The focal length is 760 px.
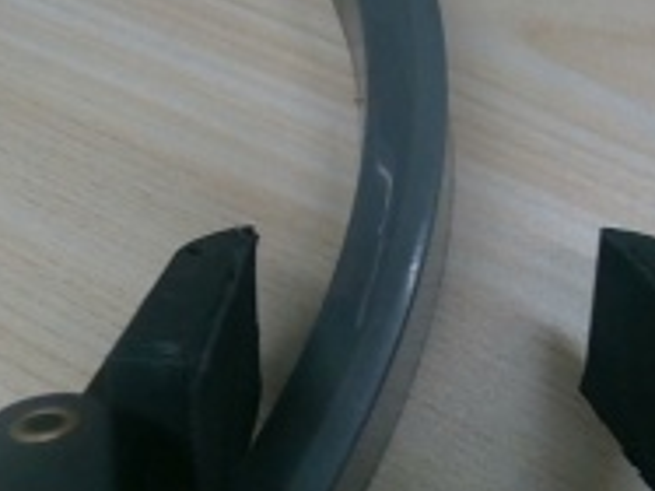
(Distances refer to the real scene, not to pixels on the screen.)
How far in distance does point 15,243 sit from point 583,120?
0.096 meters

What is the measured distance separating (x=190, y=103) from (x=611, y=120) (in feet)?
0.240

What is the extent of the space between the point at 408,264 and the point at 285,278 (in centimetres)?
3.5

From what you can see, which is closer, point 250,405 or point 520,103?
point 250,405

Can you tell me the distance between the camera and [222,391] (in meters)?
0.073

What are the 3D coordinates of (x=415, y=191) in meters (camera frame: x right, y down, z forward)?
(0.010, -0.006, 0.089)

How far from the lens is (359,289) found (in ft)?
0.278

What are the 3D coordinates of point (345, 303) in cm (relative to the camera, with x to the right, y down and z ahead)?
(0.2, 0.6, 8.5)

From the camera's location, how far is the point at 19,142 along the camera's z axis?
132 mm

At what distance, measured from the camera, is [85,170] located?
129 mm

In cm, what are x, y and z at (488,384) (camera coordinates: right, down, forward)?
(2.3, 2.0, 10.7)

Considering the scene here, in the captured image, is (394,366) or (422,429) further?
(422,429)

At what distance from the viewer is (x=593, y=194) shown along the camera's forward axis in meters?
0.122

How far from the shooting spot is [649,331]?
78mm

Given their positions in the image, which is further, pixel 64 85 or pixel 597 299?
pixel 64 85

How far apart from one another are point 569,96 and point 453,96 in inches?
0.80

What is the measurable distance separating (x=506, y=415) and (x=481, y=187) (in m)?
0.038

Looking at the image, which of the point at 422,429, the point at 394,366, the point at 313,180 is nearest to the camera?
the point at 394,366

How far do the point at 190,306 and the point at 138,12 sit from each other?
9.1 cm

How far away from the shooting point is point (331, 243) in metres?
0.119

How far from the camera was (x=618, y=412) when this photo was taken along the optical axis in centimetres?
9.2

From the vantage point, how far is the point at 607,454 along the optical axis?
0.333 ft

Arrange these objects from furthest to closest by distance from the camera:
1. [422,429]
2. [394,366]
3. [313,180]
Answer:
[313,180] → [422,429] → [394,366]
